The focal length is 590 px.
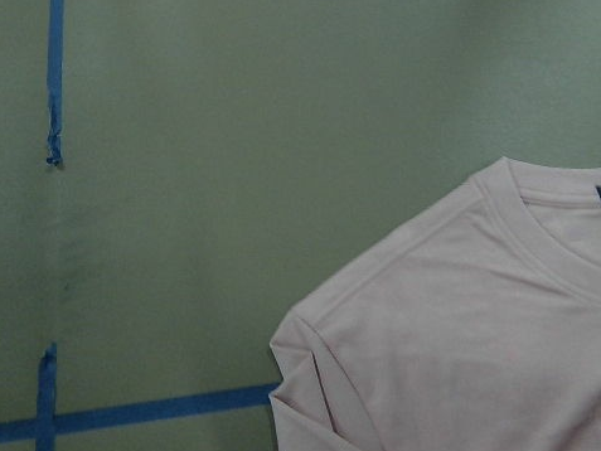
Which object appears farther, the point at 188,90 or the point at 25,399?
the point at 188,90

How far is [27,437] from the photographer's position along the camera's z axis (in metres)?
0.316

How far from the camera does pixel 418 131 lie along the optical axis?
35.6 centimetres

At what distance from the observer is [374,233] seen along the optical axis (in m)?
0.338

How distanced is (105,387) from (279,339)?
96 millimetres

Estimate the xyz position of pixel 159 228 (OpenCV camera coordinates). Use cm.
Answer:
(-8.3, 0.2, 34.8)

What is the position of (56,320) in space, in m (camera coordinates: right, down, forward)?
(-0.136, 0.053, 0.335)

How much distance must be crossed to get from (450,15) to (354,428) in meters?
0.265

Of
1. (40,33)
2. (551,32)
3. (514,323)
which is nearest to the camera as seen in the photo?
(514,323)

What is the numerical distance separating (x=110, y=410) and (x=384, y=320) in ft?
0.503

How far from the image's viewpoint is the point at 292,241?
34.0cm

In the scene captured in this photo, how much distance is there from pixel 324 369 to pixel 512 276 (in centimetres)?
11.6

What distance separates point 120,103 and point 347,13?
160 mm

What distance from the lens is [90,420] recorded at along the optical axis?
31.6cm

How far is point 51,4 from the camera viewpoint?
1.327 feet

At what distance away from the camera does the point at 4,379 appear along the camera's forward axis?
0.326 m

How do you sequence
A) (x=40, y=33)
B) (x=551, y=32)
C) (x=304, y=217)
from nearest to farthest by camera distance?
(x=304, y=217) < (x=551, y=32) < (x=40, y=33)

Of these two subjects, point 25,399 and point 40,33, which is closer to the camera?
point 25,399

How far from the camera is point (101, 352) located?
1.074ft

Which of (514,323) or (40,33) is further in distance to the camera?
(40,33)

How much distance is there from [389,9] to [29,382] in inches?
12.37

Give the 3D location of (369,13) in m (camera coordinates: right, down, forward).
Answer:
(0.046, -0.142, 0.386)

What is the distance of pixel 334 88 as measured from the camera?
0.369 metres
